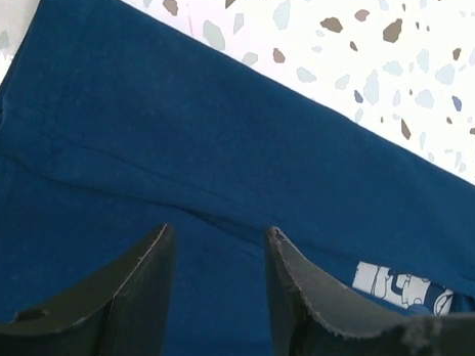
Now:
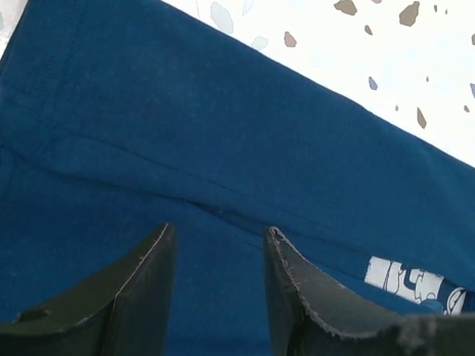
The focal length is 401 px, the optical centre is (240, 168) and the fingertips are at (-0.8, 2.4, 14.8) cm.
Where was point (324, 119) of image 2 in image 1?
[311, 130]
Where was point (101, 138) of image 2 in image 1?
[100, 149]
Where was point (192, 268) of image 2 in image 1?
[186, 273]
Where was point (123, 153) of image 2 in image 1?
[120, 163]
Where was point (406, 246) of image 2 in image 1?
[393, 251]
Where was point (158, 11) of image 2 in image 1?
[153, 30]
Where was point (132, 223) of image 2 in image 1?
[128, 229]
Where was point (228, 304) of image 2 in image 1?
[220, 307]
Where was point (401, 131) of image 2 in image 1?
[386, 141]
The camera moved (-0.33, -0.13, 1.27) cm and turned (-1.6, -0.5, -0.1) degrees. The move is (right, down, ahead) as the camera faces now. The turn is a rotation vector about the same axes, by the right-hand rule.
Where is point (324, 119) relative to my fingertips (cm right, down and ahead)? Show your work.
Match in image 1: (311, 130)
Lens distortion: small
With the camera's turn undone = (311, 130) rotated by (1.6, 0.5, 0.1) degrees = (315, 119)
Parallax in x = 315 - 324 = -9 px, too small to triangulate
Estimated depth ≈ 26.9 cm
Right of the camera = (x - centre x) × depth / focal length = (324 - 240) × 26.9 / 401 = 5.6 cm
Down from the camera = (y - centre y) × depth / focal length = (119 - 168) × 26.9 / 401 = -3.3 cm
Offset = (right, down, depth) - fingertips = (5.6, -3.3, 26.9) - (-0.8, 2.4, 14.8) = (6.4, -5.7, 12.1) cm
Is that point where the fingertips would close? no
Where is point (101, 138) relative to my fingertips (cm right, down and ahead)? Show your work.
Match in image 1: (100, 149)
Lens distortion: small
With the camera's turn undone = (100, 149) rotated by (1.6, 0.5, 0.1) degrees = (104, 138)
Parallax in x = 104 - 101 = 3 px, too small to triangulate
Estimated depth ≈ 21.6 cm
Right of the camera = (x - centre x) × depth / focal length = (101 - 240) × 21.6 / 401 = -7.5 cm
Down from the camera = (y - centre y) × depth / focal length = (138 - 168) × 21.6 / 401 = -1.6 cm
Offset = (right, down, depth) - fingertips = (-7.5, -1.6, 21.6) - (-0.8, 2.4, 14.8) = (-6.7, -4.0, 6.8) cm
Is that point where the fingertips would close? no
